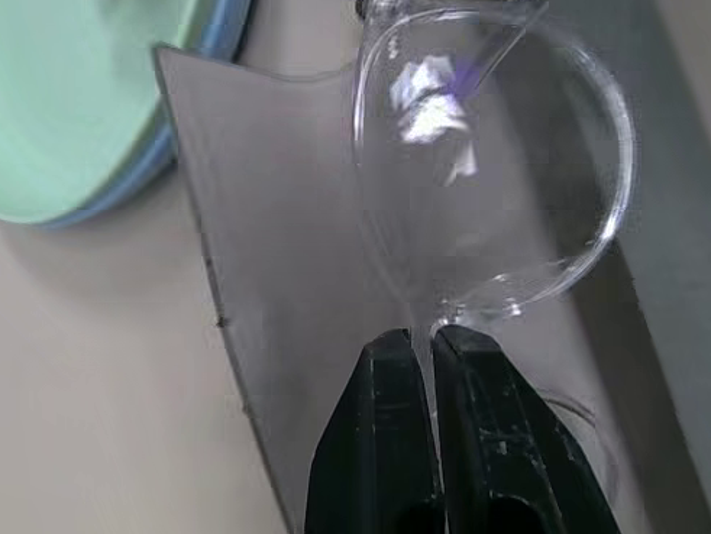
(1) Estimate, in the real 3D scene, the distance from the surface at x=451, y=65 to the surface at x=461, y=352. (Unit: cm) Format: JSON
Solution: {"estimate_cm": 6.7}
(2) Tell me how far into the scene the surface at x=475, y=375 sits, measured from the camera. (Unit: cm) Format: JSON
Solution: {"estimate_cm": 7.9}
(3) Estimate the distance from the camera to the surface at x=248, y=19. (Unit: cm) Format: JSON
Solution: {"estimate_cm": 18.9}
(4) From the camera, how far is the surface at x=54, y=400 in cm? Format: JSON
Solution: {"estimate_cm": 26.2}
(5) Is the surface at x=6, y=337 less than 10 centimetres from the camera? Format: JSON
Solution: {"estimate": false}
(6) what depth is the surface at x=451, y=65 at
(Unit: cm) Format: JSON
Solution: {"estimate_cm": 12.2}
